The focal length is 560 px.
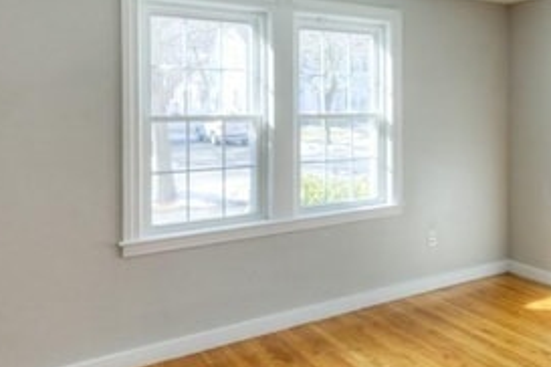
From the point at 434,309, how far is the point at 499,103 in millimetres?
1864

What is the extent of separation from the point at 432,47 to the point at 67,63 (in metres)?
2.59

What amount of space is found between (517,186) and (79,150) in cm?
343

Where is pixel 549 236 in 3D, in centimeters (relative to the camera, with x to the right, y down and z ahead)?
(225, 43, 428)

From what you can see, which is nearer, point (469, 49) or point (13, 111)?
point (13, 111)

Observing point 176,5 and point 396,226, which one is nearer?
point 176,5

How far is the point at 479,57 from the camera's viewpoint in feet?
14.4

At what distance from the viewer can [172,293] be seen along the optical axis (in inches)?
135

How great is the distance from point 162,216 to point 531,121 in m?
3.01

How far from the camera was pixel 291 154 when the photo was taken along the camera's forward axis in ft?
12.2

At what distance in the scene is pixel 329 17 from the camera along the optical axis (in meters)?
3.75

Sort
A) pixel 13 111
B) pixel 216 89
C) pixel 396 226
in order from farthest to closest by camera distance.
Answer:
pixel 396 226 > pixel 216 89 > pixel 13 111

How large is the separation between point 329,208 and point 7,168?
1975 mm

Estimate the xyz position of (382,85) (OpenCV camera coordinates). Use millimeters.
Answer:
(820, -742, 4057)

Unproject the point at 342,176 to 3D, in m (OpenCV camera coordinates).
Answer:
(0.51, -0.06, 4.00)

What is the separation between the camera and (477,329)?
11.7ft

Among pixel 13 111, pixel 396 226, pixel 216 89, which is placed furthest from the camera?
pixel 396 226

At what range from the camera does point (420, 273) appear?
4301 millimetres

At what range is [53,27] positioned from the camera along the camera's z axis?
3.02 m

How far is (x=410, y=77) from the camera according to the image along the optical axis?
4.10 meters

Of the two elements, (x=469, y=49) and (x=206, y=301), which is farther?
(x=469, y=49)

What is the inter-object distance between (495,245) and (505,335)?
4.56 ft

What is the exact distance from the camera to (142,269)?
10.9ft
